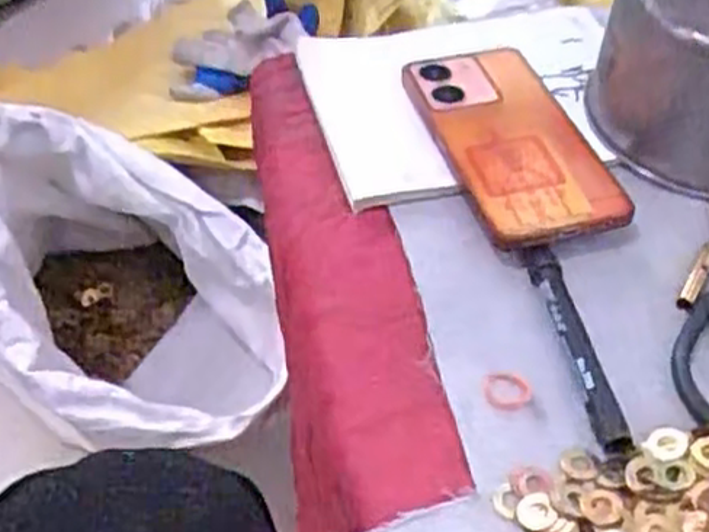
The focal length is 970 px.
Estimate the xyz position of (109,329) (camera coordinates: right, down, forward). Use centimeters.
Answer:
(-23.3, 6.0, 95.6)

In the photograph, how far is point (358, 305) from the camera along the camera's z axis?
0.456m

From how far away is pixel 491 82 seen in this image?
1.751 feet

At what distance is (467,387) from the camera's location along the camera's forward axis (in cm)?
43.1

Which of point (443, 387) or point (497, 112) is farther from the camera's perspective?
point (497, 112)

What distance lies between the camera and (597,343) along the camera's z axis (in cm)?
43.8

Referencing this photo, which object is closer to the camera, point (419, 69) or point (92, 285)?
point (419, 69)

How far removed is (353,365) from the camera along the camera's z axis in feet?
1.439

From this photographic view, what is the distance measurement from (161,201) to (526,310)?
1.250ft

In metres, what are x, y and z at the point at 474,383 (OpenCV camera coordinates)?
(0.053, 0.052, 0.430)

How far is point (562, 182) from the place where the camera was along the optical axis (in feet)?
1.569

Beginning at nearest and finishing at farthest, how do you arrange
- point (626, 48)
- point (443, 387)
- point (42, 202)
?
1. point (443, 387)
2. point (626, 48)
3. point (42, 202)

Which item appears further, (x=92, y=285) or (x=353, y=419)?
(x=92, y=285)

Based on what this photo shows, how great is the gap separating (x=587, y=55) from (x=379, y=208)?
0.190 metres

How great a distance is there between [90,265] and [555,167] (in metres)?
0.627

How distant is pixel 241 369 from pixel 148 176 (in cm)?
22.6

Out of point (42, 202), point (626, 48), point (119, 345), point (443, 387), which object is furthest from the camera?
point (119, 345)

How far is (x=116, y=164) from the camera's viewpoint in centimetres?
74.0

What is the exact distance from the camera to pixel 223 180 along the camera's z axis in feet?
2.907

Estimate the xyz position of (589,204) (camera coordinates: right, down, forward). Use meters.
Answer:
(0.116, -0.030, 0.471)

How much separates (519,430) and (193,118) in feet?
2.118

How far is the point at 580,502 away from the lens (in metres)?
0.390

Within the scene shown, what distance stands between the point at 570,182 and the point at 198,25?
2.250 ft
